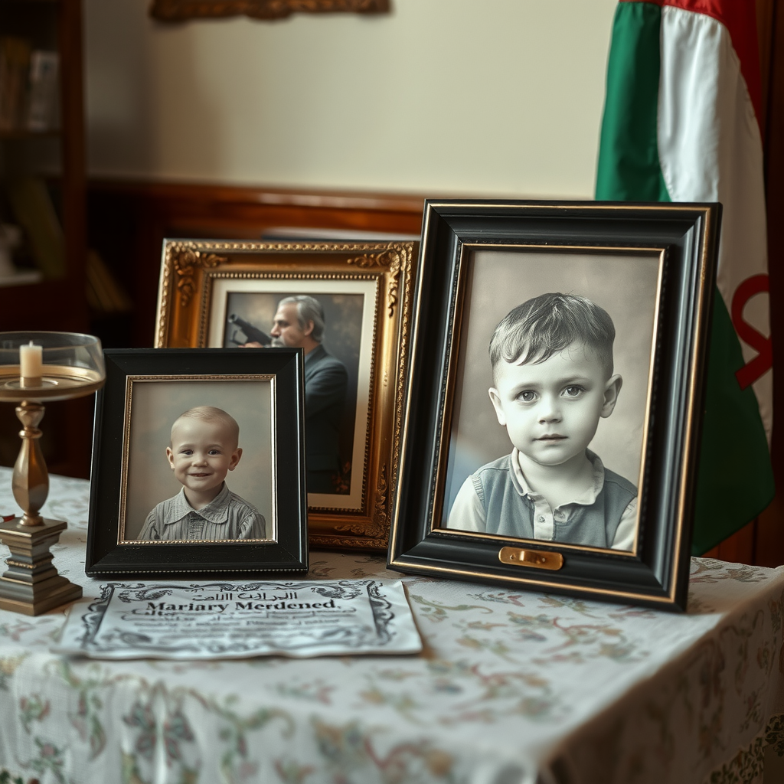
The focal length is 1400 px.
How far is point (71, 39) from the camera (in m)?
2.295
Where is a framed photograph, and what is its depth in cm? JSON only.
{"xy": [555, 395], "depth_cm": 116.5}
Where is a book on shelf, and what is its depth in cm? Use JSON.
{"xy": [38, 223], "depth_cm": 233.0}
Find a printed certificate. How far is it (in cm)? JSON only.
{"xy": [240, 620], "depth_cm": 109.1}
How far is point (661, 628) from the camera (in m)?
1.085
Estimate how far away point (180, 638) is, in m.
1.058
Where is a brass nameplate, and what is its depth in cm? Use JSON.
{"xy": [530, 558], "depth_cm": 114.6}
